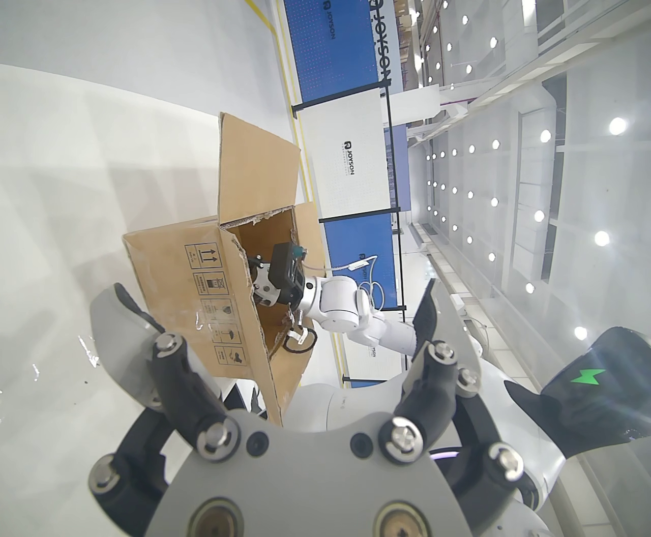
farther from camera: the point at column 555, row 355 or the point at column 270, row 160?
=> the point at column 555, row 355
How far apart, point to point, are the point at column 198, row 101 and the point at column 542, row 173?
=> 5.87 m
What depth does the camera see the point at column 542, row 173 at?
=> 4.29 m
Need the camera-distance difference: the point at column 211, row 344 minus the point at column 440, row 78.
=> -5.66 m
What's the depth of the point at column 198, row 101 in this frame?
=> 1.37 m
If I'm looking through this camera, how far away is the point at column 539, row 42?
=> 3.48 m
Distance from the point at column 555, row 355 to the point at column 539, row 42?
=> 5.44 m
